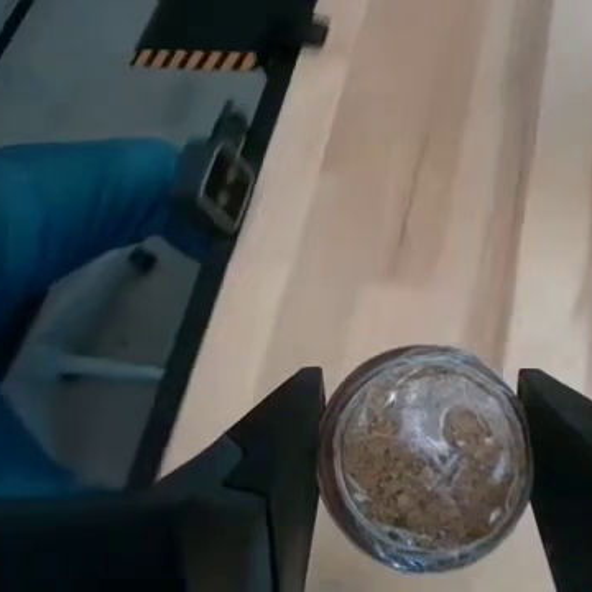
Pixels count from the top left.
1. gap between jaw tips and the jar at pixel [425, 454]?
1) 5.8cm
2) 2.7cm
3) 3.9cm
2
